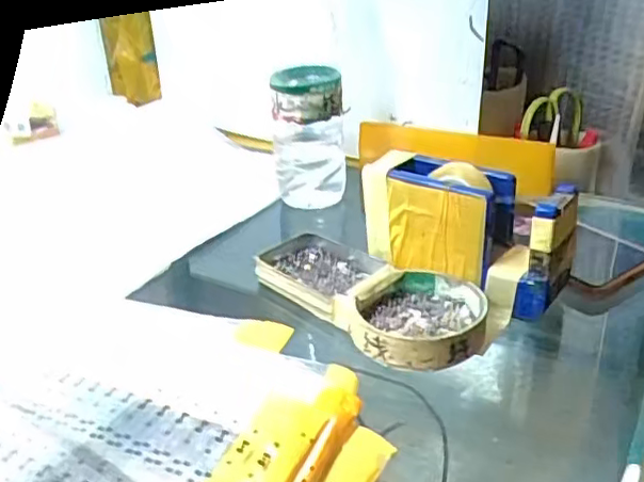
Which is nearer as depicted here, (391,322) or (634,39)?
(391,322)

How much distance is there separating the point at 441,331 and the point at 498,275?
0.166 ft

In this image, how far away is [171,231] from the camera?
2.623ft

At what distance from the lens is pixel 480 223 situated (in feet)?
1.42

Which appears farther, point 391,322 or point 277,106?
point 277,106

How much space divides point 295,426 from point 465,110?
0.48 metres

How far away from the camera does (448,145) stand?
2.108 feet

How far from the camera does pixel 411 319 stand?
42.7 cm

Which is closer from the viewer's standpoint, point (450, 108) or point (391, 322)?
point (391, 322)

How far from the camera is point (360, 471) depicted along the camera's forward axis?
0.974 feet

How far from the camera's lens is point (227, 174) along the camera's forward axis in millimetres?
773

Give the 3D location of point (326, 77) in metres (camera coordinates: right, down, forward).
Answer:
(0.004, -0.143, 0.577)

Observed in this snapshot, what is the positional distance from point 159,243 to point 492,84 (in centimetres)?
42.7

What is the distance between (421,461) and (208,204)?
39.4cm

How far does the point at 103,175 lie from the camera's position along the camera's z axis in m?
0.78

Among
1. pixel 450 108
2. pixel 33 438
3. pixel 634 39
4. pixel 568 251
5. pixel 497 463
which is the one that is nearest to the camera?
pixel 33 438

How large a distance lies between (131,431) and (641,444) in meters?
0.25

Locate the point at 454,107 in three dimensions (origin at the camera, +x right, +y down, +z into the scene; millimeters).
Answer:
(141, -142, 697)

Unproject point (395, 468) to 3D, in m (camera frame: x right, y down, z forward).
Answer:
(0.060, 0.187, 0.542)

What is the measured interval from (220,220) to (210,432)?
519 millimetres

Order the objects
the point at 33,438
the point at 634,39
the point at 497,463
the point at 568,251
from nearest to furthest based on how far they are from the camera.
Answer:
the point at 33,438
the point at 568,251
the point at 497,463
the point at 634,39

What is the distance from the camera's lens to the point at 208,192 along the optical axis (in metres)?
0.78

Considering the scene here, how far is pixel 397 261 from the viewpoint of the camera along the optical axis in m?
0.46
